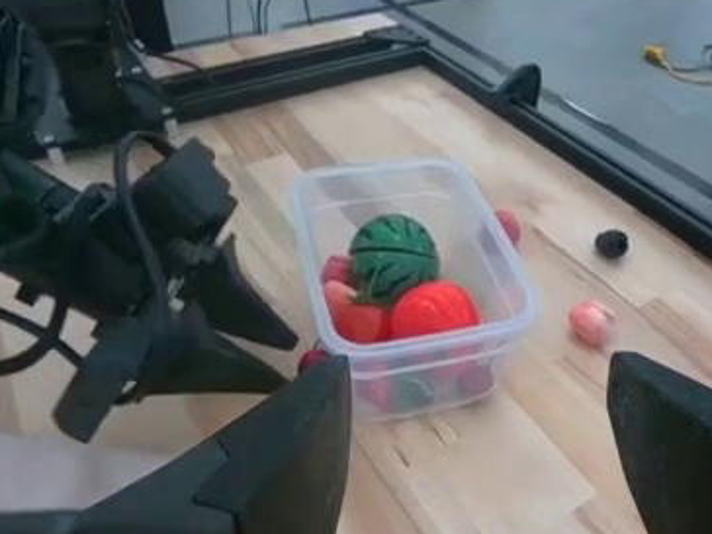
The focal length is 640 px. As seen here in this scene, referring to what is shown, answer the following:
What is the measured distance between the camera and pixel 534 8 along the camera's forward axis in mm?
3313

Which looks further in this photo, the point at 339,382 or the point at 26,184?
the point at 26,184

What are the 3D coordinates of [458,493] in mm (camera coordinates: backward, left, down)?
(-348, -57, 126)

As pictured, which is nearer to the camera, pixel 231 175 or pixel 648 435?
pixel 648 435

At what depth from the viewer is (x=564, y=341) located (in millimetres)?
428

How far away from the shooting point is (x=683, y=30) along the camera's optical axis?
3.050 m

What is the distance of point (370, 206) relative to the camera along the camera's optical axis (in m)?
0.460

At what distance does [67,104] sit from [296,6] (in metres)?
2.939

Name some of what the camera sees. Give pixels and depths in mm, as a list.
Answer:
- green striped ball (392,249): 414 mm

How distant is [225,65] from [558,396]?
52.7cm

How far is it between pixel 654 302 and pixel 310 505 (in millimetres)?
439

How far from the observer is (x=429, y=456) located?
1.201ft

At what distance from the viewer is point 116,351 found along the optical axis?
11.34 inches

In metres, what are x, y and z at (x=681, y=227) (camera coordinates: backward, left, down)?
(-0.508, -0.273, -0.033)

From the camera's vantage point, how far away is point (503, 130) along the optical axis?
2.133 ft

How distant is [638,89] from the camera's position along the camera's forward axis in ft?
8.588

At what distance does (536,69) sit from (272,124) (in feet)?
0.952

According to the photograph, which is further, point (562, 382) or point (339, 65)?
point (339, 65)
